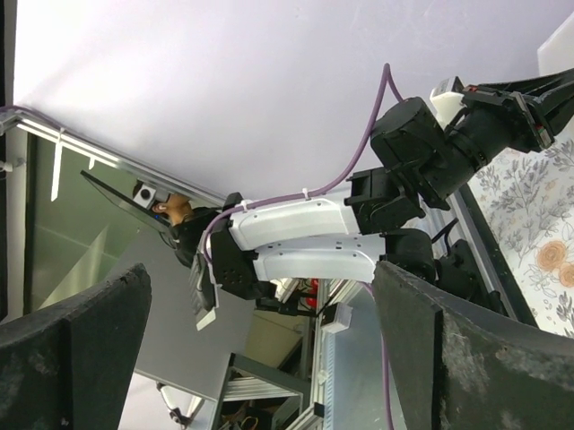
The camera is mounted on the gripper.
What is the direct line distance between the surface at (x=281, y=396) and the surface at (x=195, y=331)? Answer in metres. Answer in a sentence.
The real-world distance between the surface at (x=281, y=396) and the surface at (x=195, y=331) is approximately 0.69 metres.

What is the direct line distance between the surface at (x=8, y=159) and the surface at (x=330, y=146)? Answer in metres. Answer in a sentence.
The real-world distance between the surface at (x=8, y=159) and the surface at (x=330, y=146) is approximately 2.83 metres.

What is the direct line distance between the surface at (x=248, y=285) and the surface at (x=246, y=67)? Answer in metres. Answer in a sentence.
The real-world distance between the surface at (x=248, y=285) and the surface at (x=246, y=67) is approximately 0.42 metres.

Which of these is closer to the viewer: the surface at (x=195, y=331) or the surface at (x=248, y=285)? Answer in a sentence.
Depth-wise, of the surface at (x=195, y=331) and the surface at (x=248, y=285), the nearer is the surface at (x=248, y=285).

